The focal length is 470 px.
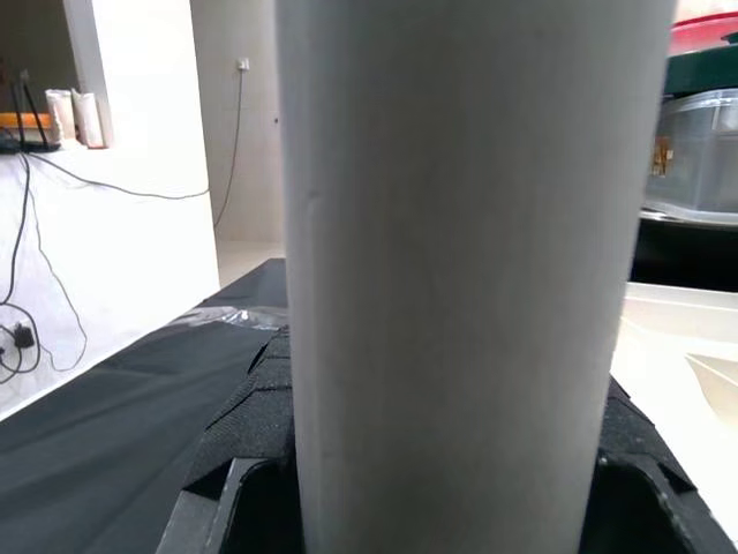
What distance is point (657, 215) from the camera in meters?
0.612

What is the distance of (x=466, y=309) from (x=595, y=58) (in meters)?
0.028

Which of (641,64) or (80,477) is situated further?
(80,477)

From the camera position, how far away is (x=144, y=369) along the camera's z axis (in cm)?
39.2

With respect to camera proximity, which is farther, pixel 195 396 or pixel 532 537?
pixel 195 396

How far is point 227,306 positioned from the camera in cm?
52.6

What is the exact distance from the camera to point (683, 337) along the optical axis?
1.412 feet

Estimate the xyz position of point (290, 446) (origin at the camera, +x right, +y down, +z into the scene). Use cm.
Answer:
(-1.1, 2.3, 6.3)

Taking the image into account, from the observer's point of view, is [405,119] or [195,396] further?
[195,396]

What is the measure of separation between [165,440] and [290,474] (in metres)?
0.284

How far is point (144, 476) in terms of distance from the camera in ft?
0.898

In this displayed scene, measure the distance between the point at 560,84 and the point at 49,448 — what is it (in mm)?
364

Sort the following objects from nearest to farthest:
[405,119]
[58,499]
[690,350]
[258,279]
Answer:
1. [405,119]
2. [58,499]
3. [690,350]
4. [258,279]

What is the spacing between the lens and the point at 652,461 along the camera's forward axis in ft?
0.210

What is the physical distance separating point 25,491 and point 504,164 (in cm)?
33.1

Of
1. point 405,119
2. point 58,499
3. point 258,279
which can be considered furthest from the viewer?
point 258,279

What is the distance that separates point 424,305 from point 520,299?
0.010 m

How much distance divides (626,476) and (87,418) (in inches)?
14.30

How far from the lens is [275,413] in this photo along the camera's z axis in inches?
2.67

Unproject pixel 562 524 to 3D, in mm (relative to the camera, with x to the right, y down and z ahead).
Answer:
(24, 32, 60)

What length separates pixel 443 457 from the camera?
55 mm

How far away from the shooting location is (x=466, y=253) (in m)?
0.049

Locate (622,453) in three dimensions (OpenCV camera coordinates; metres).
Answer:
(0.034, 0.025, 0.065)
